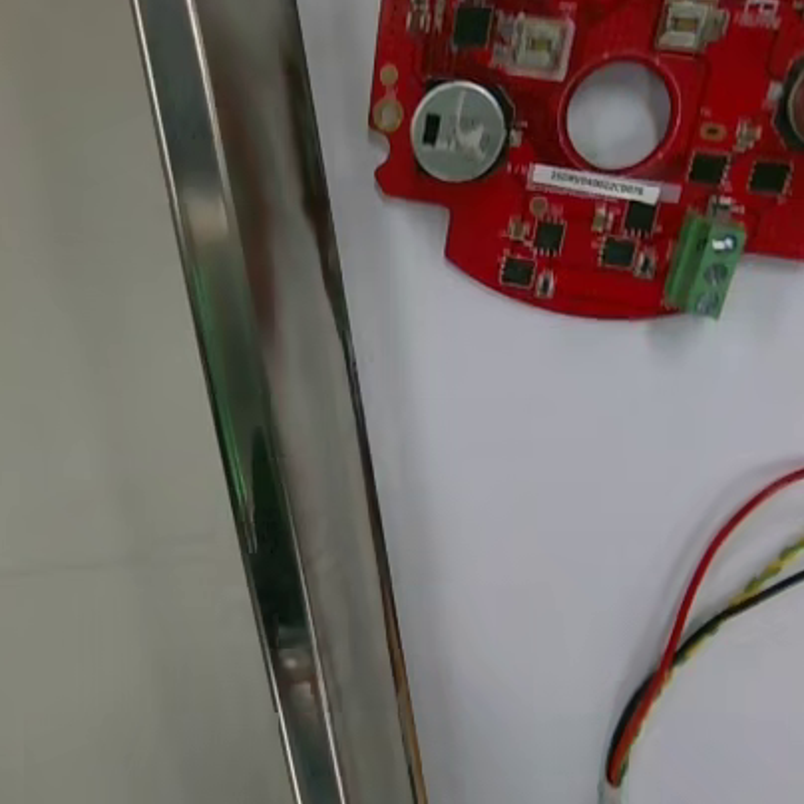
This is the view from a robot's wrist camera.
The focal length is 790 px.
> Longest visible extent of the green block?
1.7 centimetres
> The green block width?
1.1 centimetres
